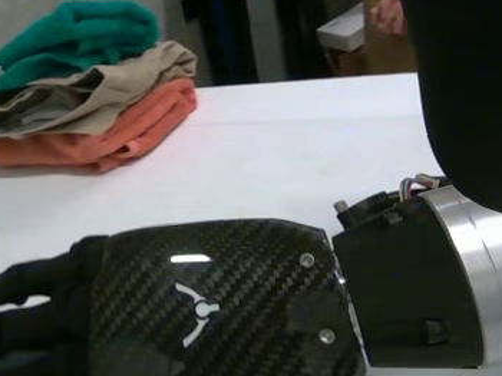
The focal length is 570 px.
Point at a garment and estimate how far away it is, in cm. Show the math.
Pixel: (81, 104)
Edges: (80, 73), (97, 132)
Apparent size = √((97 − 80)² + (132 − 73)²) = 61 px
Real size ≈ 6.5 cm
Distance from the camera = focal length × real size / apparent size = 570 × 6.5 / 61 = 60.7 cm
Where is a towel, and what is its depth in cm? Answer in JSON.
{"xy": [144, 125], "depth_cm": 63.2}
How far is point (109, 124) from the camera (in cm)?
60.2
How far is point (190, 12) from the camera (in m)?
1.99
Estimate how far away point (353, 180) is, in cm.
49.6
